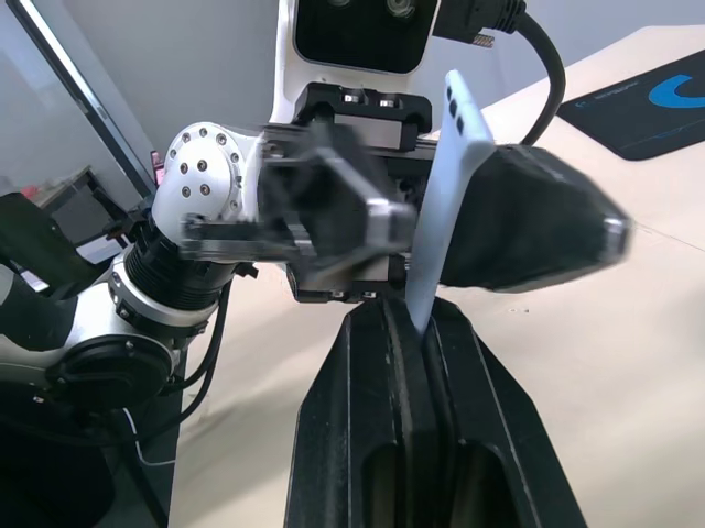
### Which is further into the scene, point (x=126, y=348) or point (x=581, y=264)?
point (x=126, y=348)

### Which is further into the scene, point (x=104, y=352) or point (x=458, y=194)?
point (x=104, y=352)

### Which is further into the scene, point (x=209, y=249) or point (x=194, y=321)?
point (x=194, y=321)

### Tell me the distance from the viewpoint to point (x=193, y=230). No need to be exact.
118 mm

